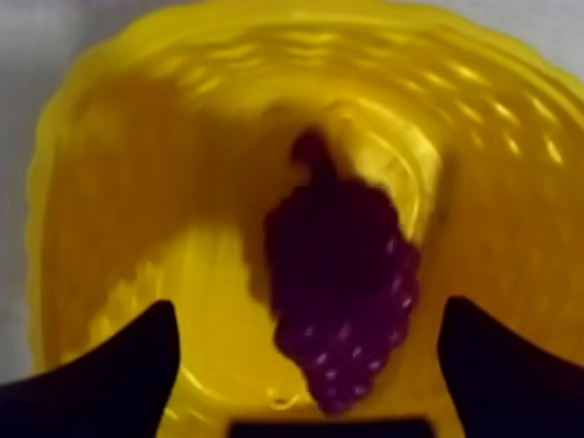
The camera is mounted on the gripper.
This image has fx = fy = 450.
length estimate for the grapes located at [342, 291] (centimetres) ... 11.9
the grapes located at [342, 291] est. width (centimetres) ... 6.4
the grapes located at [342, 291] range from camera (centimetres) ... 18.2
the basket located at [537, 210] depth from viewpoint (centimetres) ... 16.5
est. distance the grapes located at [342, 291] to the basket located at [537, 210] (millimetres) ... 88
